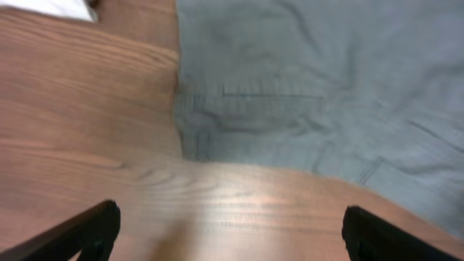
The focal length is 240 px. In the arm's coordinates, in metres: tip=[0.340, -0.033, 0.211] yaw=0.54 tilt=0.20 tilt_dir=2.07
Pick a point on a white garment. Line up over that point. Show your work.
White garment: pixel (73, 11)
Going straight down, the gripper lands at: (230, 114)
Offset right in the picture ≈ -0.165 m
Offset up in the picture ≈ 0.114 m
Picture right, in the arm's axes = (cos(yaw), sin(yaw)) = (cos(0.54), sin(0.54)) = (0.858, 0.514)
Picture up, in the arm's axes = (-sin(yaw), cos(yaw)) = (-0.514, 0.858)
Move = offset right · picture right + offset up · picture up = -0.165 · (0.858, 0.514) + 0.114 · (-0.514, 0.858) = (-0.200, 0.013) m
Goal = tip + move = (0.340, -0.033) + (-0.200, 0.013) = (0.140, -0.020) m
Length of the move = √((-0.200)² + 0.013²) = 0.200 m
Lined up before moving (within 0.02 m)? 0.200 ≥ 0.02, so no
